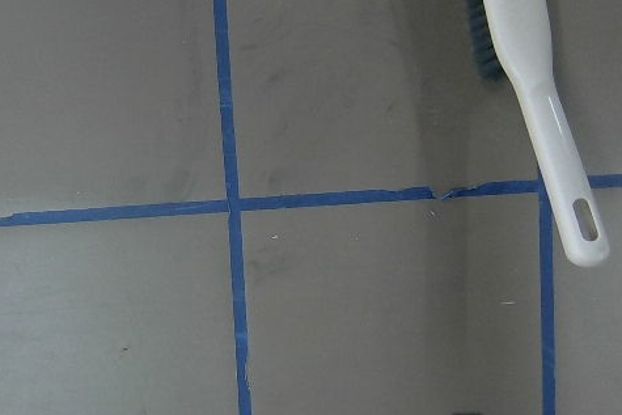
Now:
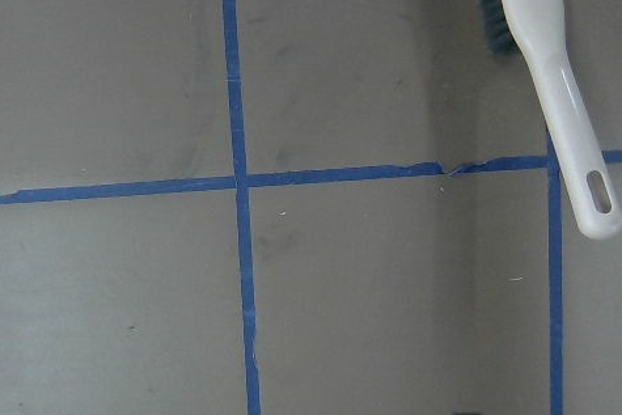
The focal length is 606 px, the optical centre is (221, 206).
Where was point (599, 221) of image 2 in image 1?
[586, 249]
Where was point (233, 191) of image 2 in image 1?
[226, 215]
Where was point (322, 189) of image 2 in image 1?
[314, 213]
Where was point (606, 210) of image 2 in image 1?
[593, 237]
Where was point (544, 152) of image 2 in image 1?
[534, 177]
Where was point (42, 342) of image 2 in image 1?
[37, 363]
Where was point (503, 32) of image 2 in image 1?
[492, 59]
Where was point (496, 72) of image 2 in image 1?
[486, 98]
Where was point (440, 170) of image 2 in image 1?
[431, 195]
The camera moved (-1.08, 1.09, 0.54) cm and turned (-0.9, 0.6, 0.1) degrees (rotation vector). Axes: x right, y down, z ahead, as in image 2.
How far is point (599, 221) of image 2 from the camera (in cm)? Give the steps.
In image 1: (586, 249)
Lens distortion: small
With the camera's turn undone = (586, 249) rotated by (0.9, -0.6, -0.1) degrees = (577, 239)
Disparity in x = 577 - 599 = -22 px
Pixels from centre = 577 - 221 = 356 px
Depth = (focal length · move right - pixels from centre · move ahead) / disparity = (606 · (-1.08) - 356 · 0.54) / (-22) = (-654.48 - 192.24) / (-22) = -846.72 / (-22) = 38.5 cm
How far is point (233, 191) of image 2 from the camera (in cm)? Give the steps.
In image 1: (226, 215)
Lens distortion: small
With the camera's turn undone = (226, 215) rotated by (0.9, -0.6, -0.1) degrees = (220, 205)
Disparity in y = 205 - 191 = 14 px
Pixels from centre = 205 - 206 = -1 px
Depth = (focal length · move down - pixels from centre · move ahead) / disparity = (606 · 1.09 - (-1) · 0.54) / 14 = (660.54 - (-0.54)) / 14 = 661.08 / 14 = 47.2 cm
